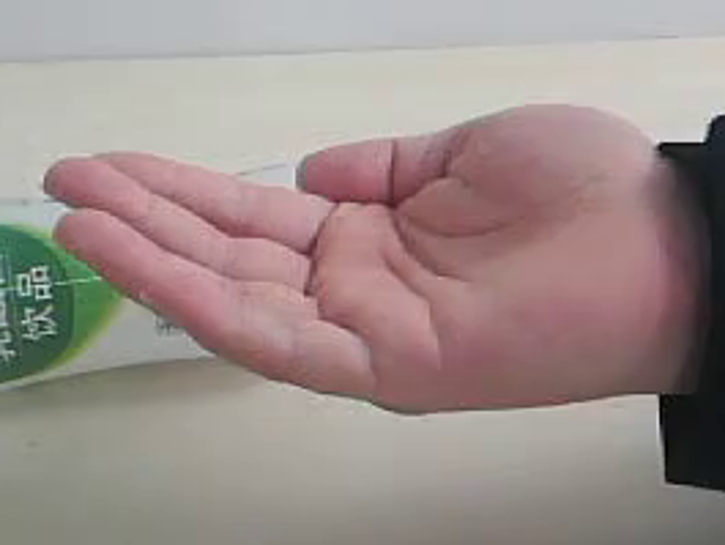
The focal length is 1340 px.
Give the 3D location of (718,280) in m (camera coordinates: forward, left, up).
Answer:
(0.274, -0.073, -0.002)

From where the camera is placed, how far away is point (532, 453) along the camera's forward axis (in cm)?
41.8

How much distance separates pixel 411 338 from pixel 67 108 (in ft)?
1.335

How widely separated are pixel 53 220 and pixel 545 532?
0.588ft

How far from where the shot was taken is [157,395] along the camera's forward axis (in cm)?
45.2

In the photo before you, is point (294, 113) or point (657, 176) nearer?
point (657, 176)

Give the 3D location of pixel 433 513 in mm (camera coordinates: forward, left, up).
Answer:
(397, -21, -71)

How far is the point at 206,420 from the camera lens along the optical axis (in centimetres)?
44.1

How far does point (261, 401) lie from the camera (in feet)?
1.470

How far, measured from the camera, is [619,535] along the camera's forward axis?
15.16 inches

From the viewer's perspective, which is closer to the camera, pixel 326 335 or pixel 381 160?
pixel 326 335

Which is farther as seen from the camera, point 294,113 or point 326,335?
point 294,113

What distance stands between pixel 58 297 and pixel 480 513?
0.481 ft

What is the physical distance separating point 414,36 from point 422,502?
1.112 feet

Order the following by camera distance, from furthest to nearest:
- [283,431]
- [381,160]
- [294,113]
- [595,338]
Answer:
[294,113] → [283,431] → [381,160] → [595,338]

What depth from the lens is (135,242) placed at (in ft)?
0.986

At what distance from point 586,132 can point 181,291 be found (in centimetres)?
9.3

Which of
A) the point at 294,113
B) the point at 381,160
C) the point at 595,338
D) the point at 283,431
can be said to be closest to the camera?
the point at 595,338

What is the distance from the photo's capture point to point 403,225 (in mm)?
307

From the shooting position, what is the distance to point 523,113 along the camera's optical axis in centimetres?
29.9

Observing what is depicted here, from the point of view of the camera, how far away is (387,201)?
321 millimetres

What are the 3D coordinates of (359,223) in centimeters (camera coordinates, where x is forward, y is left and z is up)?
(31.1, 0.1, 1.1)

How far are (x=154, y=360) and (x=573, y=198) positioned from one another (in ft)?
0.671
